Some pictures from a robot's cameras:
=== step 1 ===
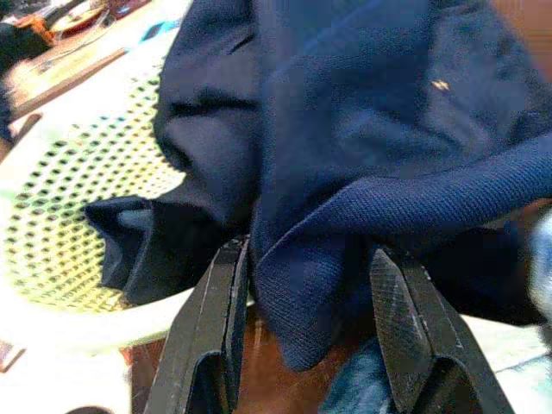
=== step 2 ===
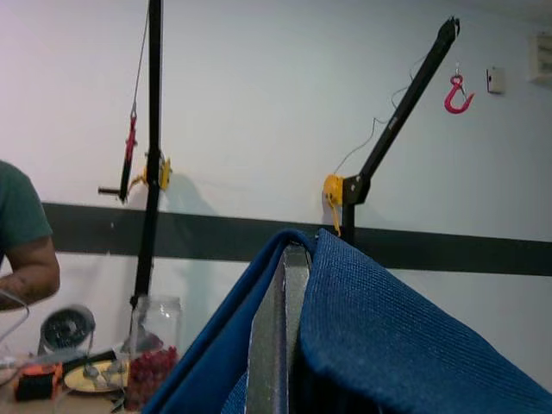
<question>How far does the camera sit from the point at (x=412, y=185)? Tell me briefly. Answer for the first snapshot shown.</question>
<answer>It's about 92 millimeters away.</answer>
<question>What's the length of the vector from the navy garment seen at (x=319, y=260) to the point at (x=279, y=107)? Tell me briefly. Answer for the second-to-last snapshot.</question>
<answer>approx 48 millimeters</answer>
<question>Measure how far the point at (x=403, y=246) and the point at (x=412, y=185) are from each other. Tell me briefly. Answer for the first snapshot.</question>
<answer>About 21 millimeters apart.</answer>
